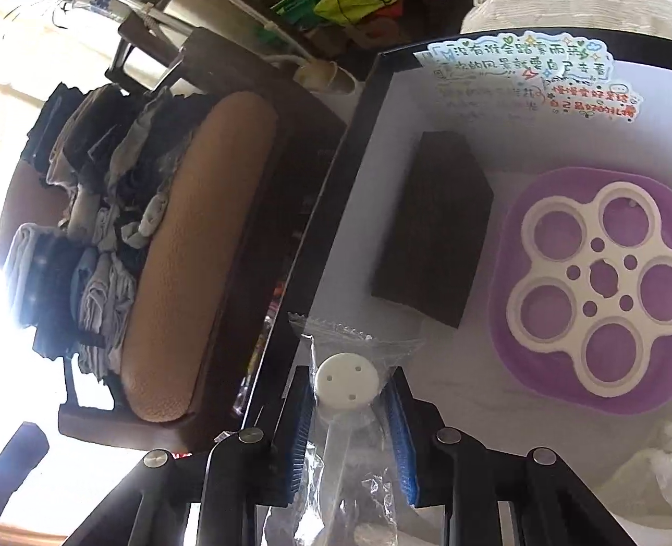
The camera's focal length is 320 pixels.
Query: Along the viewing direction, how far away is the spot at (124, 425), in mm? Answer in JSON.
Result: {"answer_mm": 487}
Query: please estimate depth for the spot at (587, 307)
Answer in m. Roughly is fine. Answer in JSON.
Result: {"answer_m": 0.13}
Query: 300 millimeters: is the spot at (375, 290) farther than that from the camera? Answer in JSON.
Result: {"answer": false}
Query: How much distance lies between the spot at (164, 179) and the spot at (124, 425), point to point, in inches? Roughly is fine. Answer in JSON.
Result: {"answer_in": 20}
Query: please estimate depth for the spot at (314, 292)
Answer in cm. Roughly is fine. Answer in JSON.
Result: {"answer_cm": 14}
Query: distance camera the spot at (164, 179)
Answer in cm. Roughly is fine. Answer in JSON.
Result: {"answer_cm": 58}
